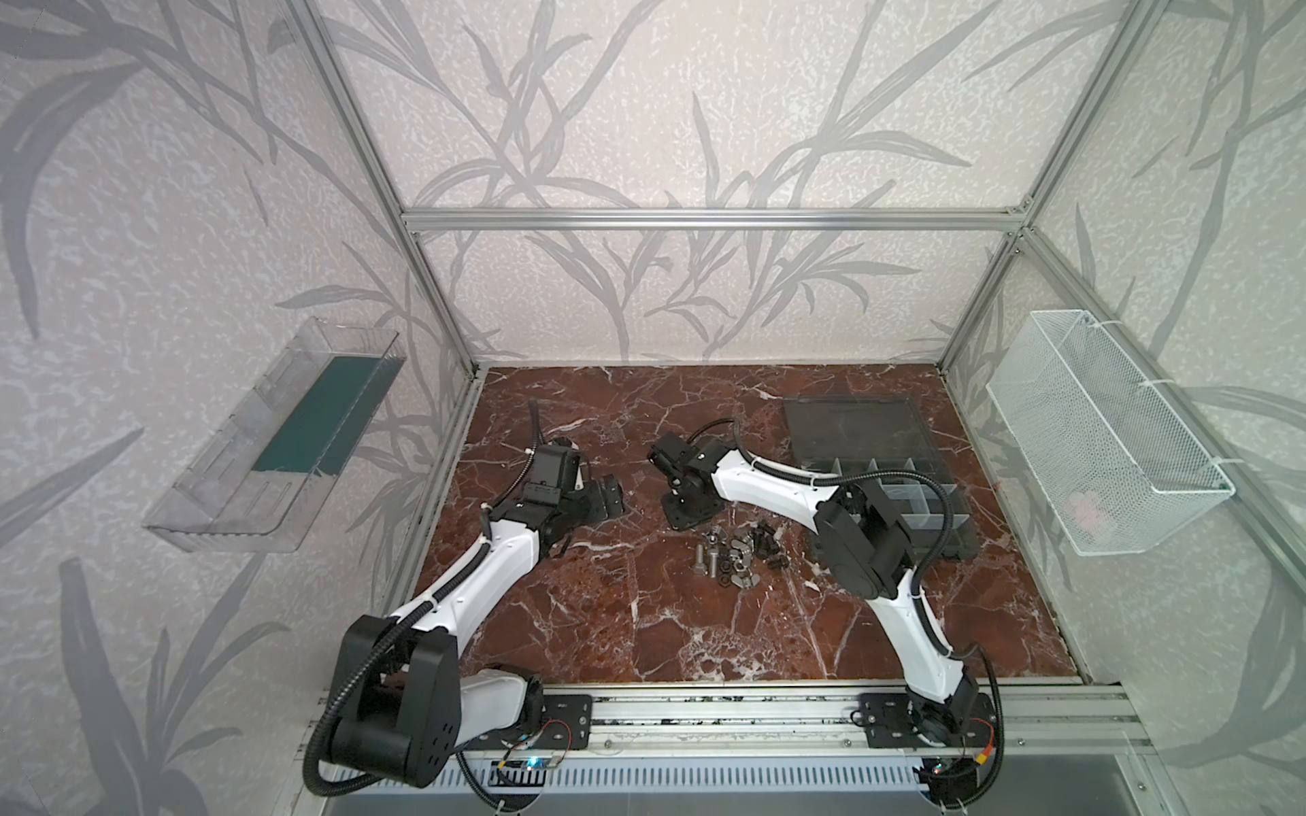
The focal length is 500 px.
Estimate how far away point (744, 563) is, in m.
0.901
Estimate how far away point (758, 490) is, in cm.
65.0
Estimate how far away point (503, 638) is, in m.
0.840
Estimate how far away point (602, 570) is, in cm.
91.1
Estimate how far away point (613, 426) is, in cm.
112.2
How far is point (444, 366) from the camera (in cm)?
118.7
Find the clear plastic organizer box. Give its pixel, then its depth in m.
(845, 436), 1.104 m
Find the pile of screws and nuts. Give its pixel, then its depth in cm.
(735, 557), 91.2 cm
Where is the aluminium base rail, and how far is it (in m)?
(704, 715), 0.774 m
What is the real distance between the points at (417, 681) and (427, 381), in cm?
82.7
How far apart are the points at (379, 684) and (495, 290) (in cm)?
84.2
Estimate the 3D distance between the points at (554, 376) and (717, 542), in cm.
58.3
